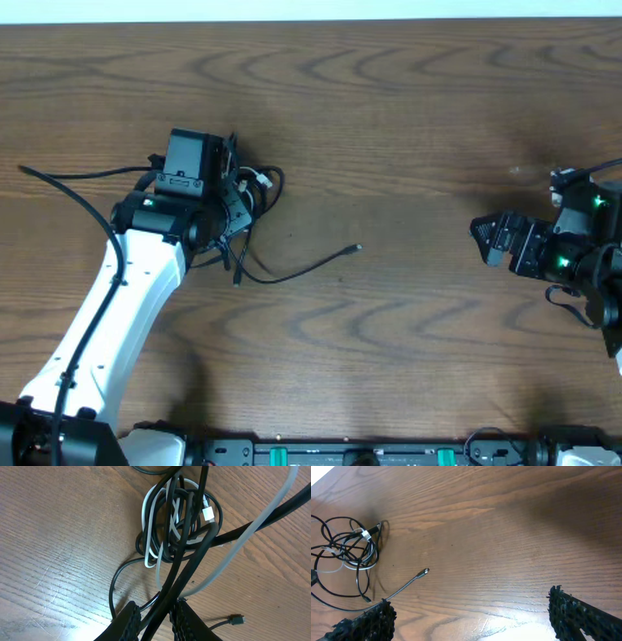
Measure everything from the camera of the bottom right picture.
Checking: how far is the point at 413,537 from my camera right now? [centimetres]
35.7

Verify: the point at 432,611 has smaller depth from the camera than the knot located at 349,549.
Yes

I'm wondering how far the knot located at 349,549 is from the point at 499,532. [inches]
14.3

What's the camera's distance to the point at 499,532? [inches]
10.3

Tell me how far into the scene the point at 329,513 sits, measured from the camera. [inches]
23.6

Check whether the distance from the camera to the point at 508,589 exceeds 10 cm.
Yes

